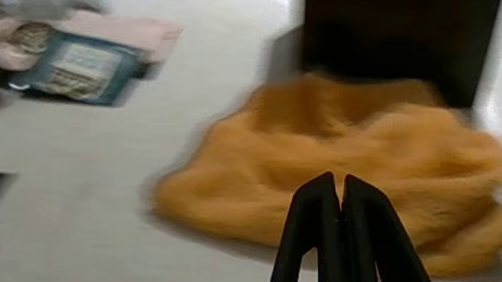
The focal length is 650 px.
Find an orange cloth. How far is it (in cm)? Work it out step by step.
Pixel: (316, 123)
Endpoints: (204, 137), (495, 191)
Apparent size = √((495 − 204)² + (191 − 137)²) = 296 px
Actual size ≈ 17.1 cm
Distance = focal length × actual size ÷ apparent size = 650 × 17.1 ÷ 296 = 37.6 cm
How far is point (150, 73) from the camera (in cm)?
48.0
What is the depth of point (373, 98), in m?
0.406
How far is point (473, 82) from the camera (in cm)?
43.7
